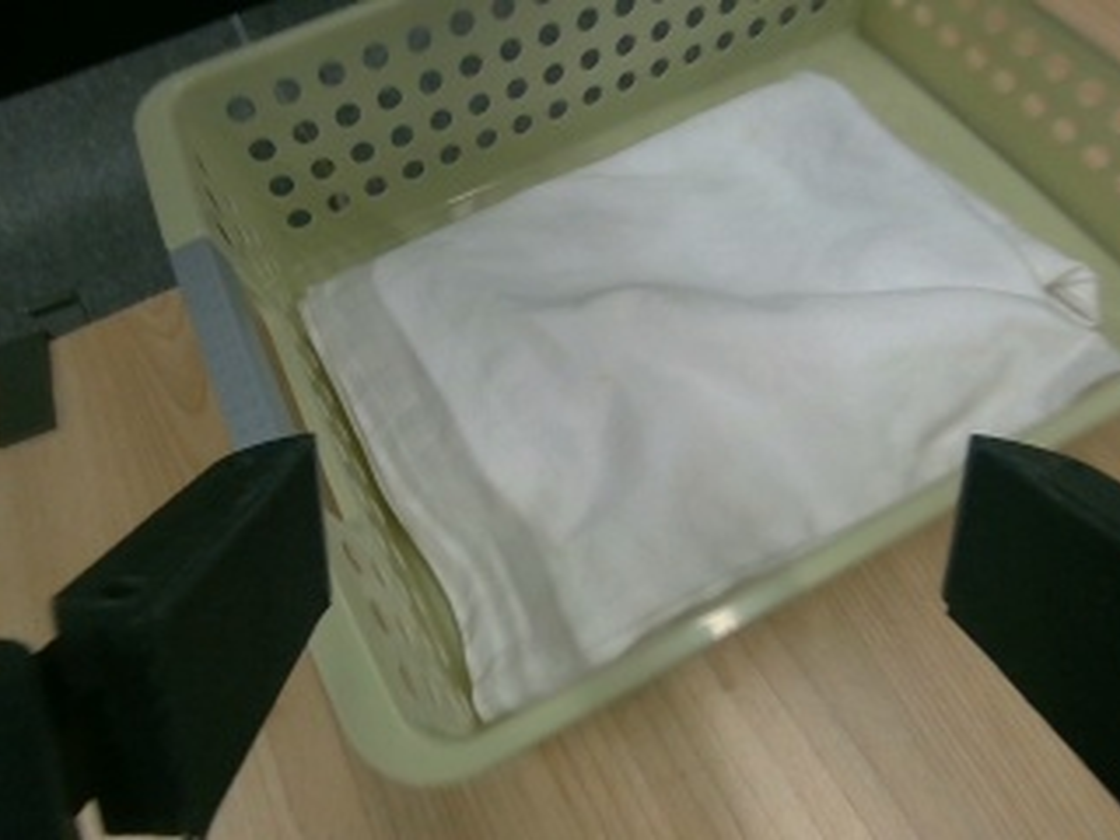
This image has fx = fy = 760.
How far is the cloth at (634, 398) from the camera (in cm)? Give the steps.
Actual span ≈ 22.1 cm
Edges: (394, 506), (1014, 228)
Span in the image = √((1014 - 394)² + (506 - 228)²) = 679 px
Distance from the camera = focal length × actual span / span in the image = 760 × 22.1 / 679 = 24.7 cm
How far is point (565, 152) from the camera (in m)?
0.305
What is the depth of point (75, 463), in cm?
26.0
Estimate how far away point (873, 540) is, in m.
0.143
